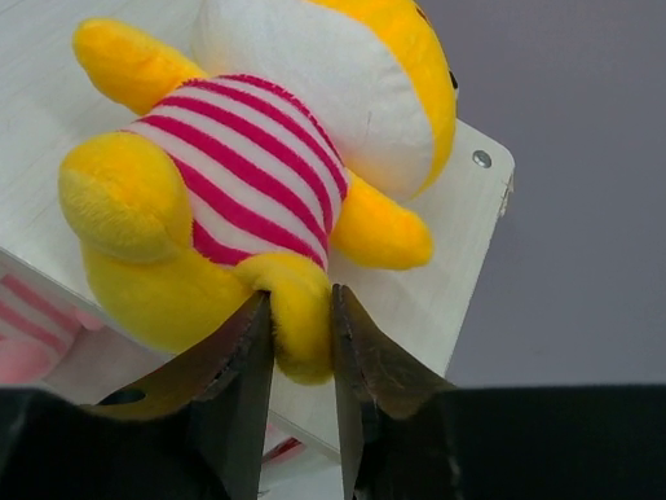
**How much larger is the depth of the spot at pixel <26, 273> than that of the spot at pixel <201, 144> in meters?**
0.043

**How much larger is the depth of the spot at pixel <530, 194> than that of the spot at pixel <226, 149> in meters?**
0.217

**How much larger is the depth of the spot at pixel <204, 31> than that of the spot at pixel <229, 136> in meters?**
0.037

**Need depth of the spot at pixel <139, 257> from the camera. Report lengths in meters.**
0.141

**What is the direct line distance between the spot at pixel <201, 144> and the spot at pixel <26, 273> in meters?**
0.100

